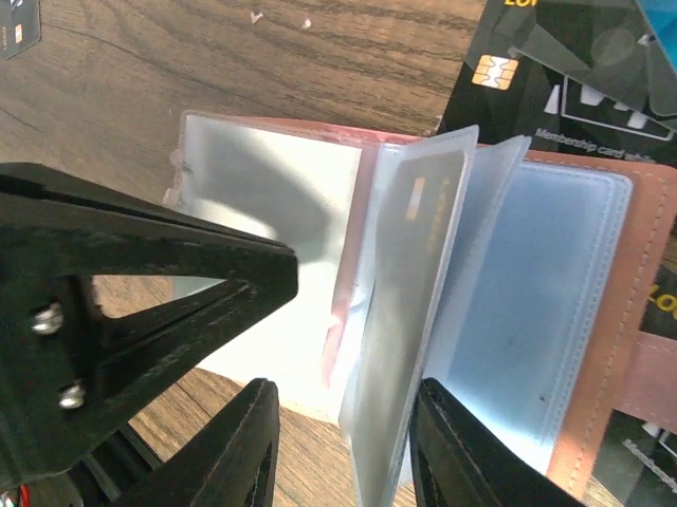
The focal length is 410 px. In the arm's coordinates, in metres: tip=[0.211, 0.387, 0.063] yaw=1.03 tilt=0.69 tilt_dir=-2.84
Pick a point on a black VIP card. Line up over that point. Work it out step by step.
Black VIP card: at (17, 36)
Spot straight below the gripper: (367, 388)
Gap right in the image ≈ -0.275 m
Gap up in the image ≈ 0.179 m
Image right, in the arm's axes = (cos(yaw), sin(yaw)) = (cos(1.03), sin(1.03)) = (0.515, 0.857)
Image up, in the arm's axes = (-sin(yaw), cos(yaw)) = (-0.857, 0.515)
Move = gap right × image right + gap up × image up = -0.275 × (0.515, 0.857) + 0.179 × (-0.857, 0.515) = (-0.295, -0.143) m
Target = tip + move = (0.211, 0.387) + (-0.295, -0.143) = (-0.084, 0.244) m
Length of the move = √((-0.295)² + (-0.143)²) = 0.328 m
Lined up before the move (within 0.02 m)? 0.328 ≥ 0.02, so no
